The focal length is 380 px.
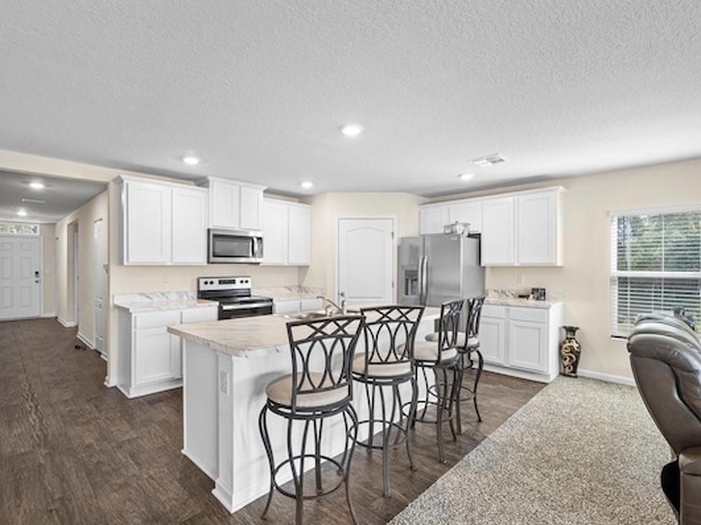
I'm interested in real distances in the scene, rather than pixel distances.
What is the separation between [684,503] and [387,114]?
262 cm

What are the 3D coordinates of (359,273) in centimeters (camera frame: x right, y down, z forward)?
(13, 17, 580)

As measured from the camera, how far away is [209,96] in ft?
8.13

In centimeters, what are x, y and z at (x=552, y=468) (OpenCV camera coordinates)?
(136, 139, 259)

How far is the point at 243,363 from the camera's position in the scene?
216 centimetres

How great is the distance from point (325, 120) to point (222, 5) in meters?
1.35

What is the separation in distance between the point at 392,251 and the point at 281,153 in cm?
256

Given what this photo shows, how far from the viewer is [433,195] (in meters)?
6.20

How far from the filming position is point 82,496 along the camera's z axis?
2.18 m

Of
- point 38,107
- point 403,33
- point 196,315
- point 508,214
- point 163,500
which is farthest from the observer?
point 508,214

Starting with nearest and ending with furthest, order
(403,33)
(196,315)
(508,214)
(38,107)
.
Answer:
(403,33)
(38,107)
(196,315)
(508,214)

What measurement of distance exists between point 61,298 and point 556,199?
9834 mm

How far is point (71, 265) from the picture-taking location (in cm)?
770

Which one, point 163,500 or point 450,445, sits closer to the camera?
point 163,500

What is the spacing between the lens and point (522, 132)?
127 inches

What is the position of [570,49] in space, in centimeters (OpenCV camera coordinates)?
(112, -109, 199)

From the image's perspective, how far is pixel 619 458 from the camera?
2.74 m

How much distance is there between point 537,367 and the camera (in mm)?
4573

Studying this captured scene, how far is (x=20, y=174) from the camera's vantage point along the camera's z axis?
406 cm

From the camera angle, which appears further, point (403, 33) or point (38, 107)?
point (38, 107)

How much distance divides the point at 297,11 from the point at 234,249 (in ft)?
12.2

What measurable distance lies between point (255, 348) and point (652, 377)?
184cm

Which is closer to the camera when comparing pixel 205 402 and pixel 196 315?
pixel 205 402
